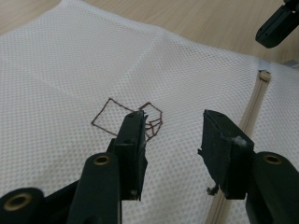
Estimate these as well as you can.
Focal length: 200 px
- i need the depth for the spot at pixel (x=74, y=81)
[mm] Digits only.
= 233
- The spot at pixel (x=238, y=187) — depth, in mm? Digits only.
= 72
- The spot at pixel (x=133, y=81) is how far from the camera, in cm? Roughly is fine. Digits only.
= 23
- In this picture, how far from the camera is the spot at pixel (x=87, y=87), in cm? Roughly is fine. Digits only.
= 23
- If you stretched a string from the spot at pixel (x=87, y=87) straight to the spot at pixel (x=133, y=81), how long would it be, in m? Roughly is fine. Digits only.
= 0.05
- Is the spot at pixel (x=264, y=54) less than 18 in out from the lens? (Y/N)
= Y
